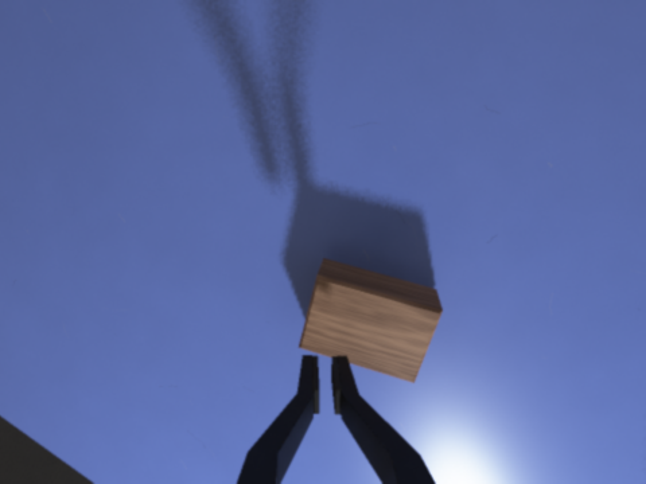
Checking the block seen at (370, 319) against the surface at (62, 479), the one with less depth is the block seen at (370, 319).
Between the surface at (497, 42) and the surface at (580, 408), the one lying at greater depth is the surface at (580, 408).
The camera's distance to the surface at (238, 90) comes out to 190 millimetres.
